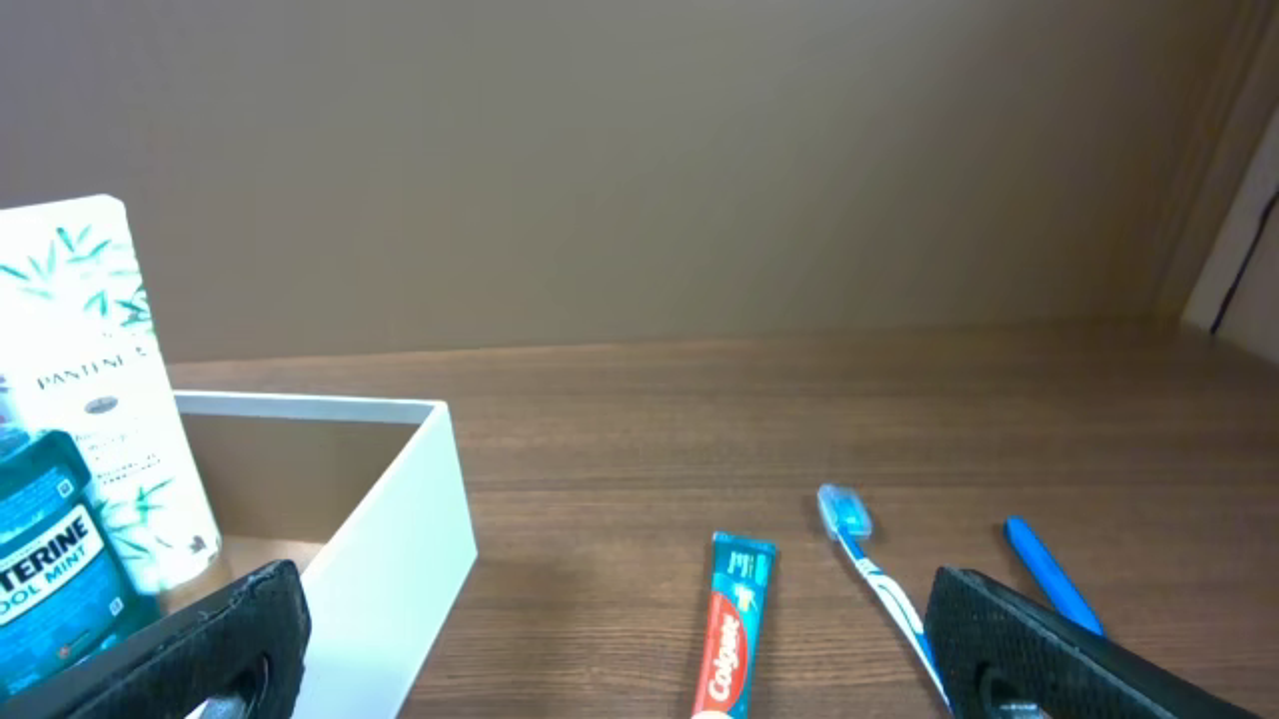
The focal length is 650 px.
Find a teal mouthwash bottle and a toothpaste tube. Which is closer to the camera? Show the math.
Teal mouthwash bottle: pixel (72, 608), depth ≈ 26.3 cm
Toothpaste tube: pixel (744, 556), depth ≈ 34.8 cm
Depths: 26.3 < 34.8
Closer to the camera: teal mouthwash bottle
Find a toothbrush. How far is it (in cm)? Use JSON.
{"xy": [846, 518], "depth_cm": 37.2}
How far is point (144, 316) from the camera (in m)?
0.29
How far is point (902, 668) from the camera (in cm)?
29.3
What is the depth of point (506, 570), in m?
0.36
